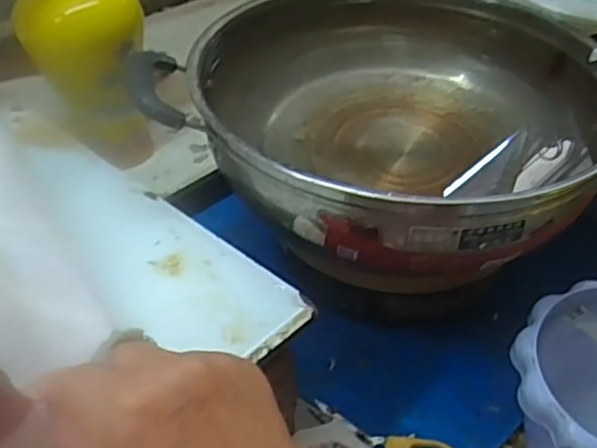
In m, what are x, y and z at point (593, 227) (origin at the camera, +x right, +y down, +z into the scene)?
(0.297, 0.003, 0.651)

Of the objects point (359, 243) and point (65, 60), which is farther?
point (65, 60)

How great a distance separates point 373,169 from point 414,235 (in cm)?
15.3

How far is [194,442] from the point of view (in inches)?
10.34

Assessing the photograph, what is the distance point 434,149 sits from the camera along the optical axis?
0.573 m

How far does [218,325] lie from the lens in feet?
1.356

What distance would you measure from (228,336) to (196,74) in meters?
0.201

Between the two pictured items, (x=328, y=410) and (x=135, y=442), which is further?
(x=328, y=410)

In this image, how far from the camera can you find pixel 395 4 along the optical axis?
63.0 cm

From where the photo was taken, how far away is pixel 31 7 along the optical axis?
0.601 metres

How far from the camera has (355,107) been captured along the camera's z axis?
612 millimetres

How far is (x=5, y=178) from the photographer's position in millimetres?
419

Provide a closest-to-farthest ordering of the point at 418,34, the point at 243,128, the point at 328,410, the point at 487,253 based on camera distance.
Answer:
the point at 487,253, the point at 328,410, the point at 243,128, the point at 418,34

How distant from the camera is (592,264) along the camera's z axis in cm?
66.4

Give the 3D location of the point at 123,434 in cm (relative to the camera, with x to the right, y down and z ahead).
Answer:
(-6.5, 7.9, 26.0)

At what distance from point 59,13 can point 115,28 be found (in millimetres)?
45

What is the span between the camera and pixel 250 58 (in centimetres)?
59.9

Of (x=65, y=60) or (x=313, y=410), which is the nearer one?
(x=313, y=410)

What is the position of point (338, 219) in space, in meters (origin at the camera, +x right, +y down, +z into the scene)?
(0.025, -0.003, 0.428)

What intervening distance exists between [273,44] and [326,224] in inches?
9.42

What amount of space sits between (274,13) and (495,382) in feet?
1.209

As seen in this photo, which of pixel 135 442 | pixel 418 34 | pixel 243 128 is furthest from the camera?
pixel 418 34
